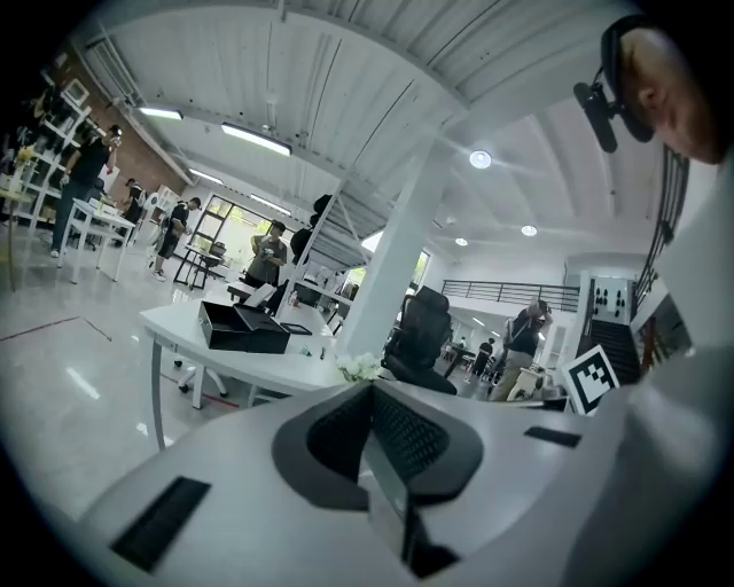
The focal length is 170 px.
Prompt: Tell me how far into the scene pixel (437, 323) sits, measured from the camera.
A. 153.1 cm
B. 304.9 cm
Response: A.

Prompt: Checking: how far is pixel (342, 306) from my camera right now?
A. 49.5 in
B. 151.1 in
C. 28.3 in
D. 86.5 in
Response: D.

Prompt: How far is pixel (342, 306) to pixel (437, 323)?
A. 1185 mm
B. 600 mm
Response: A.

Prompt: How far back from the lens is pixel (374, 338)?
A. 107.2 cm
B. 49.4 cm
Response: A.

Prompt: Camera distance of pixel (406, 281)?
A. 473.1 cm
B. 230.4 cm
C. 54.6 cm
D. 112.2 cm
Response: D.

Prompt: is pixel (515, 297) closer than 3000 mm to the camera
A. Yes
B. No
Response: B.

